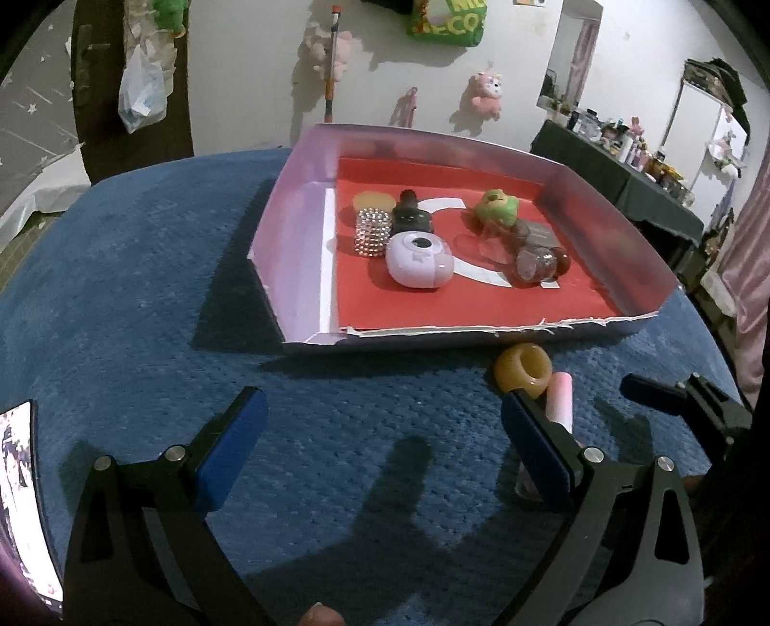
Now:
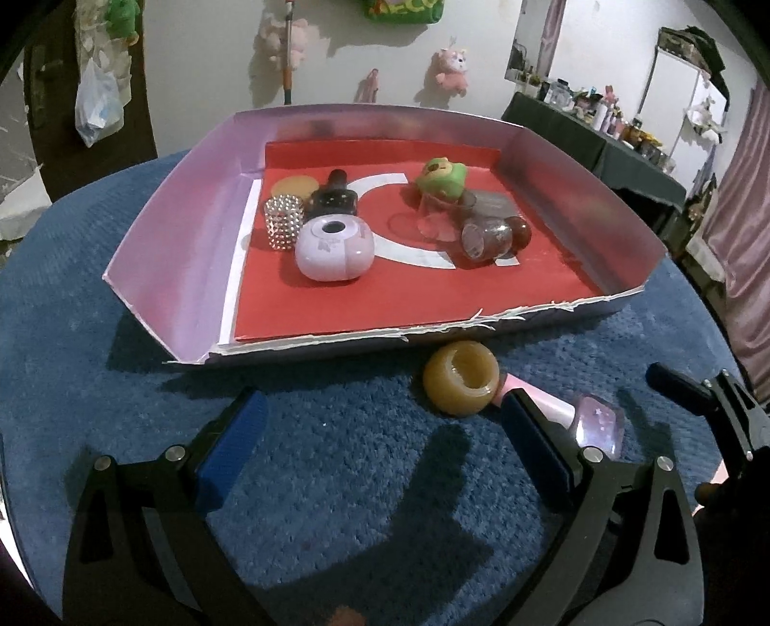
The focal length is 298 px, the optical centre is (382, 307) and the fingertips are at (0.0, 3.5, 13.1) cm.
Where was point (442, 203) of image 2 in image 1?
[502, 231]
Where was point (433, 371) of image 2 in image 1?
[503, 365]
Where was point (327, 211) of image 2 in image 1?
[407, 227]
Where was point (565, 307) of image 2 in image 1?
[600, 322]
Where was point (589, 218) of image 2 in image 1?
[614, 250]
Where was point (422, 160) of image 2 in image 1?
[477, 188]
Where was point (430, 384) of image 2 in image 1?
[500, 374]
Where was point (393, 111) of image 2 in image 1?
[450, 140]
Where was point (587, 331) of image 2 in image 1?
[611, 346]
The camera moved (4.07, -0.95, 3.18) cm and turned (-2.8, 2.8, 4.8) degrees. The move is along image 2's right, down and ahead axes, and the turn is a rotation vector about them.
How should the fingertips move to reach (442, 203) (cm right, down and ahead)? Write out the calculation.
Match in image 1: (502, 231)
Lens distortion: too large to triangulate
Depth by eye ≈ 22.9 cm
Right of the camera ≈ 5.0 cm
Down from the camera ≈ -8.5 cm
From the fingertips = (right, down, depth) - fingertips = (5.0, -8.5, 22.9) - (0.0, 3.5, 13.1) = (5.0, -12.0, 9.8) cm
Would closing now pinch that exact spot? no
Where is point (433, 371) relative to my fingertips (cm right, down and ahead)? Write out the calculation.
Match in image 1: (503, 365)
Lens distortion: too large to triangulate
Depth by eye ≈ 12.9 cm
Right of the camera = (x - centre x) * depth / focal length = (433 - 382) * 12.9 / 298 = 2.2 cm
Down from the camera = (y - centre y) * depth / focal length = (371 - 307) * 12.9 / 298 = 2.8 cm
From the fingertips = (right, down, depth) - fingertips = (2.2, 2.8, 12.9) - (0.0, 3.5, 13.1) = (2.2, -0.7, -0.2) cm
Would closing now pinch that exact spot? maybe
